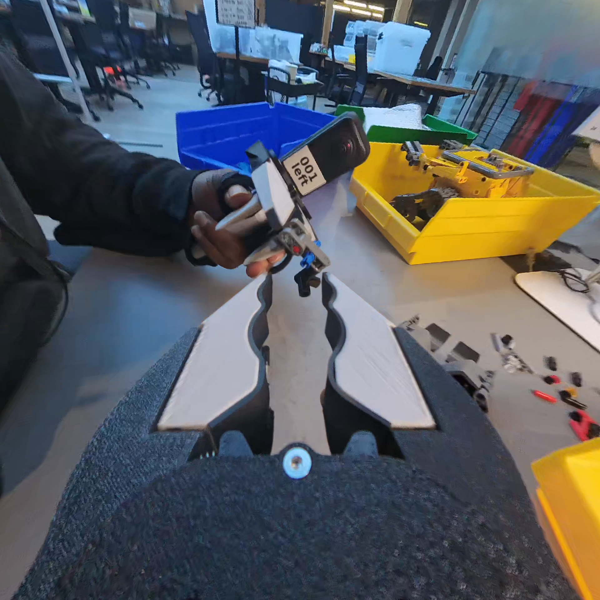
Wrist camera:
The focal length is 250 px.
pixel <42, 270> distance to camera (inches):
8.2
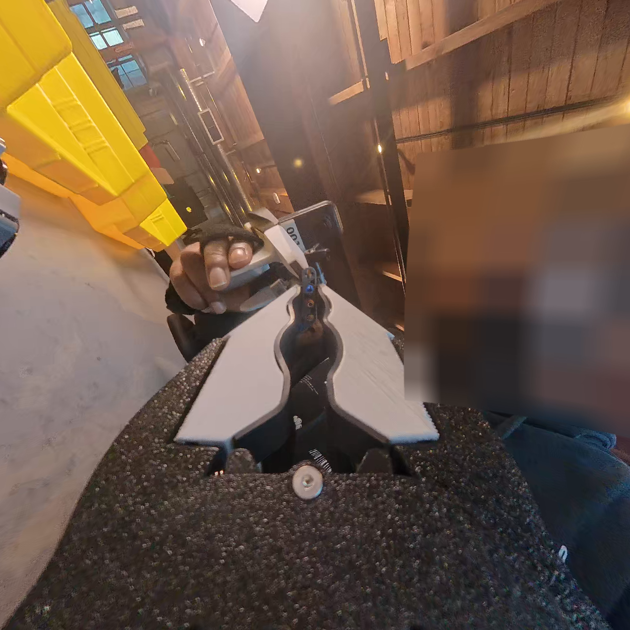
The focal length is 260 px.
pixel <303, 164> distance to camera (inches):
149.0
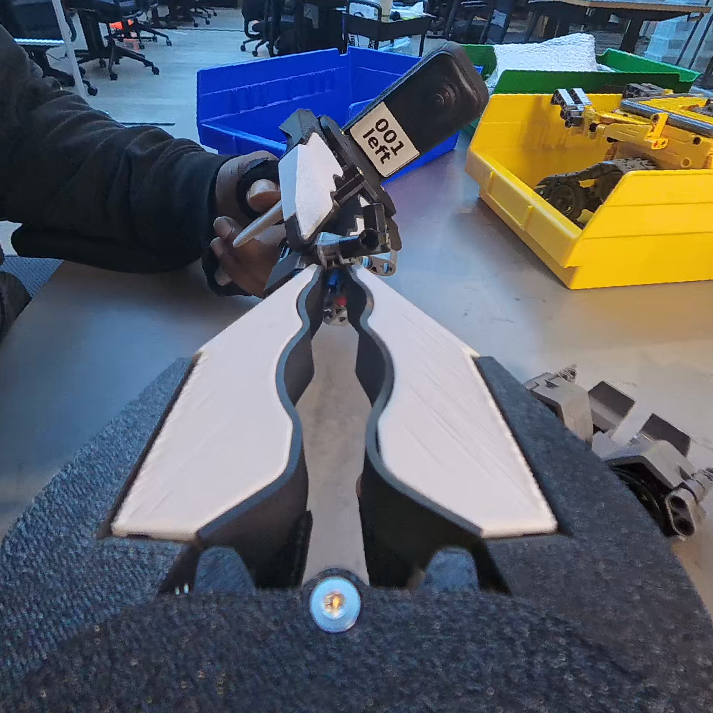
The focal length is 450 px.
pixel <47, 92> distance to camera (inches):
12.7
